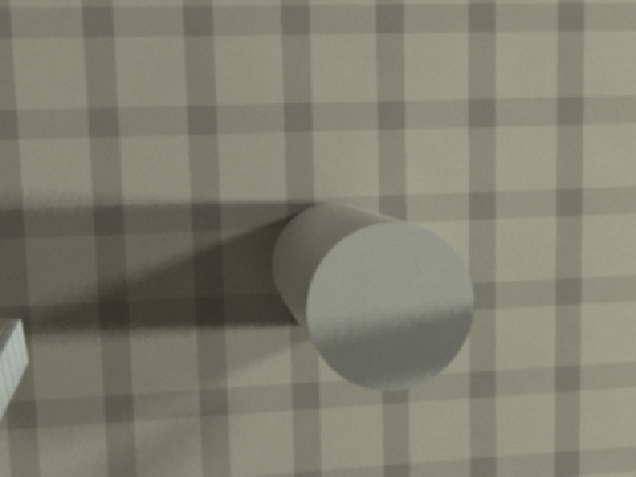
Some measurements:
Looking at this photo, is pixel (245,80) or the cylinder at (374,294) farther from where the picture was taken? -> Pixel (245,80) is the more distant one.
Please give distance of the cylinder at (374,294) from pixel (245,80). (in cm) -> They're about 7.2 cm apart.
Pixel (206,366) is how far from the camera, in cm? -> 19.3 cm from the camera.
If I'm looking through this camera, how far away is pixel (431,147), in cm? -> Around 19.6 cm.
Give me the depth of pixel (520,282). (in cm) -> Pixel (520,282) sits about 20.3 cm away.
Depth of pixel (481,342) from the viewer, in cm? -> The camera is 20.3 cm from pixel (481,342).
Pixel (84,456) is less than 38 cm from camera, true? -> Yes
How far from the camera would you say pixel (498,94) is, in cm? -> Its depth is about 19.7 cm.
